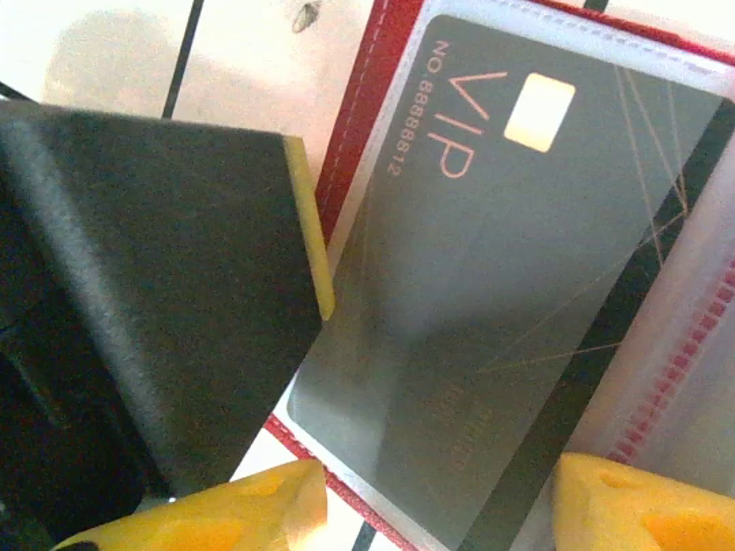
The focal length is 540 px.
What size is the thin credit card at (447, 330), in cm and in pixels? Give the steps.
True size: about 9.3 cm
Edges: (368, 483), (591, 57)
Apparent size = sqrt((591 - 368)^2 + (483 - 57)^2) = 481 px
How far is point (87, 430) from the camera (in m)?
0.068
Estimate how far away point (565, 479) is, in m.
0.084
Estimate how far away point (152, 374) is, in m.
0.068
